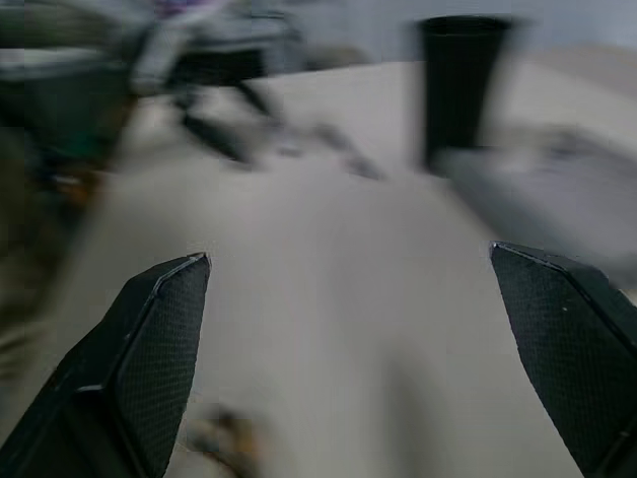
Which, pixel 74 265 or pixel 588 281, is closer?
pixel 588 281

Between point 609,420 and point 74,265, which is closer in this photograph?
point 609,420

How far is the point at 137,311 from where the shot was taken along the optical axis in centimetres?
6.6

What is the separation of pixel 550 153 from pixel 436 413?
0.264 metres

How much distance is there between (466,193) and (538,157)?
125 mm

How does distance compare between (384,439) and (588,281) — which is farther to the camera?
(384,439)

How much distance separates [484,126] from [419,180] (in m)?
0.065

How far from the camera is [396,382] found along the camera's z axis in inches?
6.72

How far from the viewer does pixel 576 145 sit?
320mm

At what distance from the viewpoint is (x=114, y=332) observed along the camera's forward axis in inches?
2.44

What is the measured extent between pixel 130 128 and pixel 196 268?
44.3cm

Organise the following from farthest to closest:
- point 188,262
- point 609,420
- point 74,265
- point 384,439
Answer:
point 74,265, point 384,439, point 188,262, point 609,420

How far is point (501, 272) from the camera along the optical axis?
10.0 cm

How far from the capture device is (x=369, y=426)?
6.24 inches

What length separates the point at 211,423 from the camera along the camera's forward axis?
0.536ft

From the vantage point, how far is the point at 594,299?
0.067 m

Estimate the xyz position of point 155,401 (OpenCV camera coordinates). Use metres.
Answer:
(-0.028, 0.027, 0.067)

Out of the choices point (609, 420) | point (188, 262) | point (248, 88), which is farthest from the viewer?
point (248, 88)

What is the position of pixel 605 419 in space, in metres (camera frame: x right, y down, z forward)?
(0.045, 0.028, 0.063)

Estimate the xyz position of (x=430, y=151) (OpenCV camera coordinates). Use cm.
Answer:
(9.1, -7.1, 32.6)

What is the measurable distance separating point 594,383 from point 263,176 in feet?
1.030

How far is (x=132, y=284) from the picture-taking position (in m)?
0.072

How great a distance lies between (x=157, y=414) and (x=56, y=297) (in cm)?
22.4
